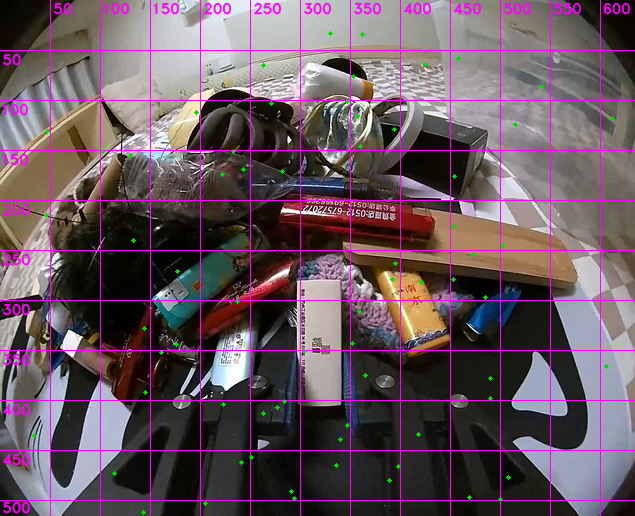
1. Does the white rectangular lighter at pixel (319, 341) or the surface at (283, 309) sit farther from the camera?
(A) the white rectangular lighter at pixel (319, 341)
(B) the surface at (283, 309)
(B)
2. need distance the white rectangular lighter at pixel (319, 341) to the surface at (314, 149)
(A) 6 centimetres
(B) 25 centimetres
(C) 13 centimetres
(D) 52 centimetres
(C)
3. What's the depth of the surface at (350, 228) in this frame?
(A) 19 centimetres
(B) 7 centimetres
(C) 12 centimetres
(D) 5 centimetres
(C)
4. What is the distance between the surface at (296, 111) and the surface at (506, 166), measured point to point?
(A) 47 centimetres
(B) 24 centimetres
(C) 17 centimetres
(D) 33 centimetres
(B)
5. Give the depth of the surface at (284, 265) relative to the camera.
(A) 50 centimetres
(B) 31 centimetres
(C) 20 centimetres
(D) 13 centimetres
(D)
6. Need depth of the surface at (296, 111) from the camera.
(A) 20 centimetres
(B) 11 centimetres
(A)
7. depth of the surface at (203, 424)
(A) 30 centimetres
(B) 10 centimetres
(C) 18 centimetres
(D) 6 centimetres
(D)
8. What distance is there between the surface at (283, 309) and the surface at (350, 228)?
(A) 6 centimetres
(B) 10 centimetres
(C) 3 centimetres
(A)
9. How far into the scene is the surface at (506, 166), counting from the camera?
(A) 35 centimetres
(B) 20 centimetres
(B)
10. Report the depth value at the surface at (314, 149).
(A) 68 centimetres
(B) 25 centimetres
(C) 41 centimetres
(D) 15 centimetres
(D)
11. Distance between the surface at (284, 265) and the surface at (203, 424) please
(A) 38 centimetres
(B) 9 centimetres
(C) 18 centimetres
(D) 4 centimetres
(B)
